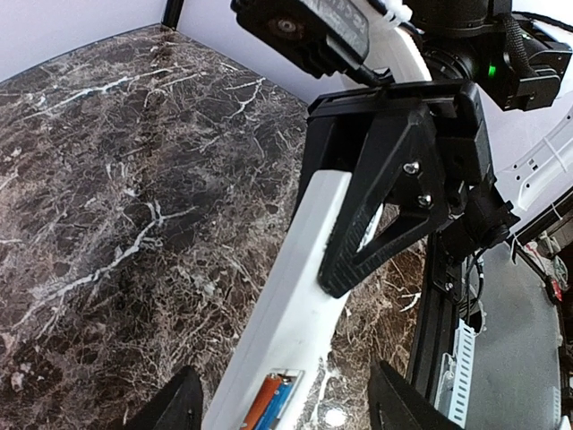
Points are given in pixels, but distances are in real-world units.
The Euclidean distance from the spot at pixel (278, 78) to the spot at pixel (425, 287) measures 50.9 centimetres.
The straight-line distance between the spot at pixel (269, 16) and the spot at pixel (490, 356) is 52.7 centimetres.
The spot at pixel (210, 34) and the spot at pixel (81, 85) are 39.1 centimetres apart.
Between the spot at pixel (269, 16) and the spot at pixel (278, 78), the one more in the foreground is the spot at pixel (269, 16).
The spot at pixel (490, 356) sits 37.2 centimetres from the camera.
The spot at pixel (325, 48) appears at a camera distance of 10.5 centimetres.
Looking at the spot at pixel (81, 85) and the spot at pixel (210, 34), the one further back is the spot at pixel (210, 34).
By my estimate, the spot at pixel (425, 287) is 40.7 centimetres from the camera.
